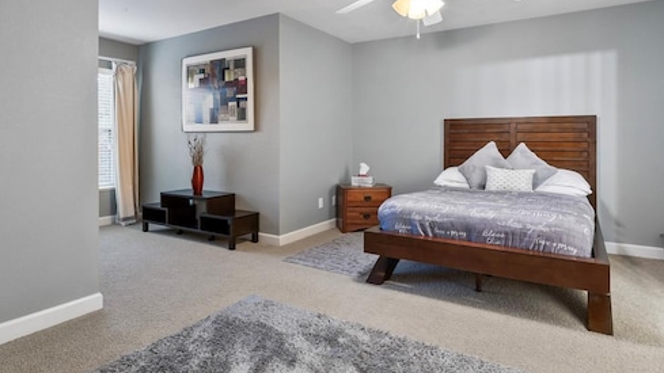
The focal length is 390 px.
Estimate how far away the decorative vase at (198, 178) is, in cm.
451.6
